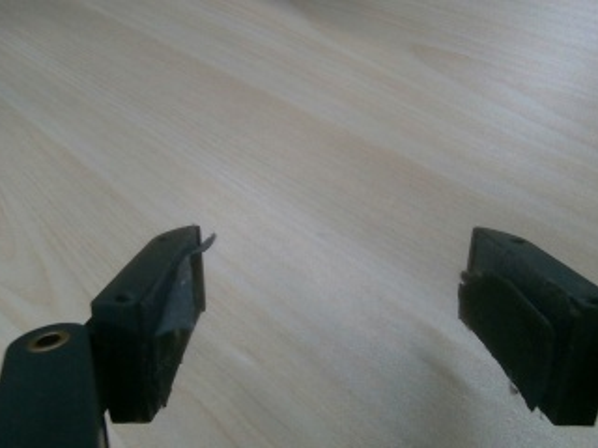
Check if point [85, 346] is closer to camera than point [32, 51]. (yes/no)
yes
Check if point [60, 336] is closer to camera than point [255, 316]. (yes/no)
yes
Check if point [382, 260] is closer to camera than point [524, 346]. (yes/no)
no
What's the distance to point [68, 64] from the camera position? [millimeters] Number only.
226
Determine the distance from point [382, 260] to point [85, 346]. [millimeters] Number only.
102
So how far is point [68, 64] from point [255, 316]? [millimeters] Number only.
189
Give me the direct distance from point [32, 51] to point [60, 336]. [millimeters] Number only.
241
